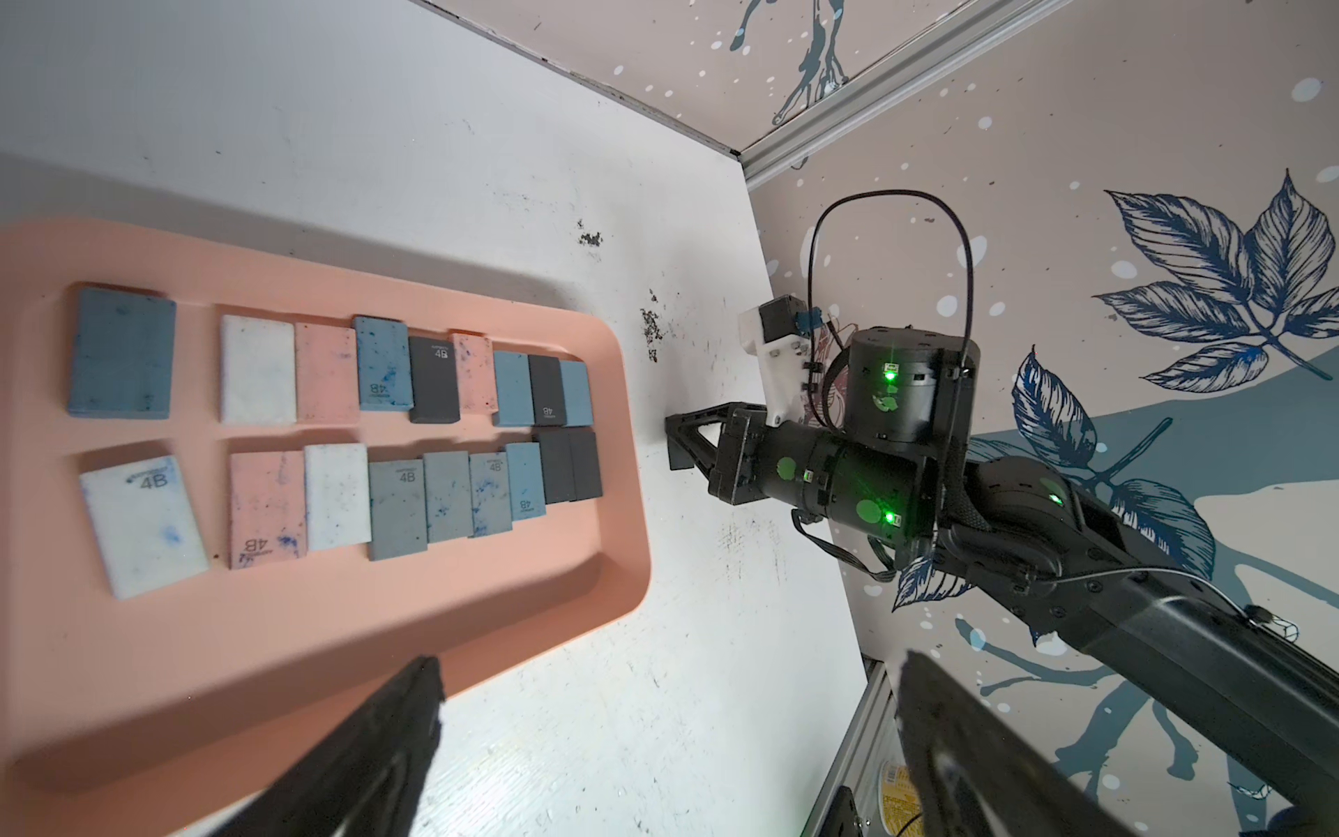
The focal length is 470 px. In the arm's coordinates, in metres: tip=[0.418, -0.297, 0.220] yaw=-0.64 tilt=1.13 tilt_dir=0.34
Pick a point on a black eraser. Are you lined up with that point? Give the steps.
Black eraser: at (429, 353)
Spot straight below the gripper: (335, 639)
Error right in the picture ≈ 0.011 m
Error up in the picture ≈ 0.136 m
Picture right, in the arm's axes = (cos(yaw), sin(yaw)) = (cos(-0.64), sin(-0.64)) = (0.802, -0.597)
Picture up, in the arm's axes = (-sin(yaw), cos(yaw)) = (0.597, 0.802)
Move = error right × picture right + error up × picture up = 0.011 × (0.802, -0.597) + 0.136 × (0.597, 0.802) = (0.090, 0.103) m
Target = tip + move = (0.418, -0.297) + (0.090, 0.103) = (0.508, -0.194) m
Length of the move = √(0.090² + 0.103²) = 0.137 m
Lined up (within 0.02 m)? 0.137 ≥ 0.02, so no
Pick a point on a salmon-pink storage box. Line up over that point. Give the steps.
Salmon-pink storage box: at (169, 692)
Spot straight below the gripper: (335, 639)
Error right in the picture ≈ -0.049 m
Error up in the picture ≈ -0.016 m
Picture right, in the arm's axes = (cos(yaw), sin(yaw)) = (cos(-0.64), sin(-0.64)) = (0.802, -0.597)
Picture up, in the arm's axes = (-sin(yaw), cos(yaw)) = (0.597, 0.802)
Move = error right × picture right + error up × picture up = -0.049 × (0.802, -0.597) + (-0.016) × (0.597, 0.802) = (-0.049, 0.016) m
Target = tip + move = (0.418, -0.297) + (-0.049, 0.016) = (0.369, -0.281) m
Length of the move = √((-0.049)² + 0.016²) = 0.052 m
Lined up already (within 0.02 m)? 0.052 ≥ 0.02, so no
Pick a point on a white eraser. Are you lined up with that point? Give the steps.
White eraser: at (150, 547)
Spot straight below the gripper: (335, 639)
Error right in the picture ≈ -0.068 m
Error up in the picture ≈ 0.031 m
Picture right, in the arm's axes = (cos(yaw), sin(yaw)) = (cos(-0.64), sin(-0.64)) = (0.802, -0.597)
Picture up, in the arm's axes = (-sin(yaw), cos(yaw)) = (0.597, 0.802)
Move = error right × picture right + error up × picture up = -0.068 × (0.802, -0.597) + 0.031 × (0.597, 0.802) = (-0.036, 0.065) m
Target = tip + move = (0.418, -0.297) + (-0.036, 0.065) = (0.382, -0.232) m
Length of the move = √((-0.036)² + 0.065²) = 0.074 m
Lined up (within 0.02 m)? 0.074 ≥ 0.02, so no
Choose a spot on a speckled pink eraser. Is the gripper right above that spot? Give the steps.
Speckled pink eraser: at (267, 478)
Spot straight below the gripper: (335, 639)
Error right in the picture ≈ -0.043 m
Error up in the picture ≈ 0.061 m
Picture right, in the arm's axes = (cos(yaw), sin(yaw)) = (cos(-0.64), sin(-0.64)) = (0.802, -0.597)
Picture up, in the arm's axes = (-sin(yaw), cos(yaw)) = (0.597, 0.802)
Move = error right × picture right + error up × picture up = -0.043 × (0.802, -0.597) + 0.061 × (0.597, 0.802) = (0.002, 0.075) m
Target = tip + move = (0.418, -0.297) + (0.002, 0.075) = (0.420, -0.222) m
Length of the move = √(0.002² + 0.075²) = 0.075 m
Lined up (within 0.02 m)? 0.075 ≥ 0.02, so no
